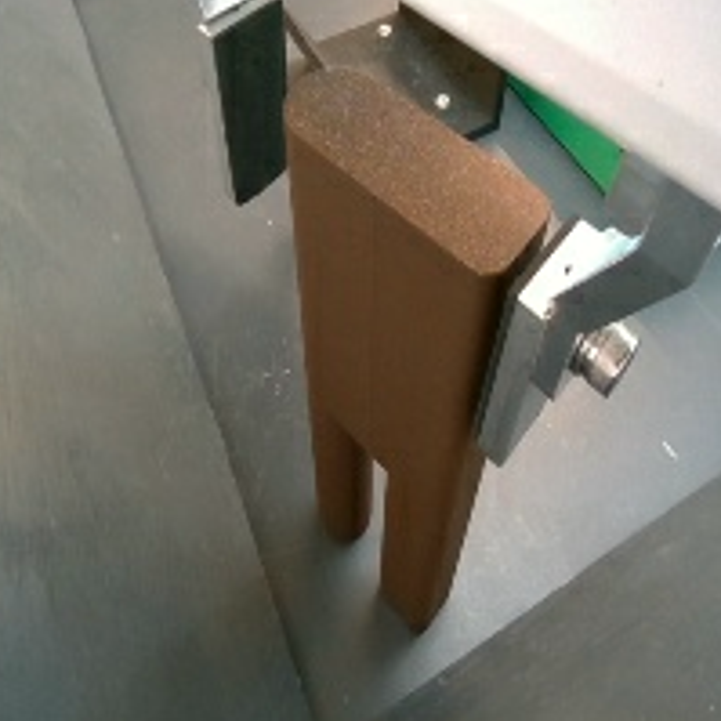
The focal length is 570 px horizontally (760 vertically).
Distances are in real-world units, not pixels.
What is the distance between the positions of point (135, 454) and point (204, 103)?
24.0 centimetres

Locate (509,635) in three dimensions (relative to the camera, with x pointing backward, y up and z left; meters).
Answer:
(-0.211, -0.078, -0.056)

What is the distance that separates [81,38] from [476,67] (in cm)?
28.1

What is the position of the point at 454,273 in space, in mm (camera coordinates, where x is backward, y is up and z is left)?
(-109, 12, -18)

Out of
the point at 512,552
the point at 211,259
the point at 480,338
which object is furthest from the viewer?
the point at 211,259

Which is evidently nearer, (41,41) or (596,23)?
(596,23)

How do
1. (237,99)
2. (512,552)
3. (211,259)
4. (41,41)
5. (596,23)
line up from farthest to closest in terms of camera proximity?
(41,41)
(211,259)
(512,552)
(237,99)
(596,23)

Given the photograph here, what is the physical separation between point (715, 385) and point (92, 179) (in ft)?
1.083

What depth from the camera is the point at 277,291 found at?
0.308 m

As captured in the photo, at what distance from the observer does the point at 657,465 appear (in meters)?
0.258

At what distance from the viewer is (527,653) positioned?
0.646 ft

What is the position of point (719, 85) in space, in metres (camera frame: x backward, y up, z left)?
(-0.065, 0.023, -0.040)

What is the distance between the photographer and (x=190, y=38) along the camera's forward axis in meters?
0.429

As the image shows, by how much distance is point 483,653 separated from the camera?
0.208m

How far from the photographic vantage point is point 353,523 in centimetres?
23.0

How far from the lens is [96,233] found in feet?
0.907

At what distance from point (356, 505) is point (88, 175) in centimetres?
20.5

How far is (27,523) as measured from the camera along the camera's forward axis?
16.6cm

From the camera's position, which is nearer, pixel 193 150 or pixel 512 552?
pixel 512 552

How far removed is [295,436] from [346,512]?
5.1cm

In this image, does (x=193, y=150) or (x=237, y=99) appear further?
(x=193, y=150)

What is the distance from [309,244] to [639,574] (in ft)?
0.519

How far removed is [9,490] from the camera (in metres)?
0.167
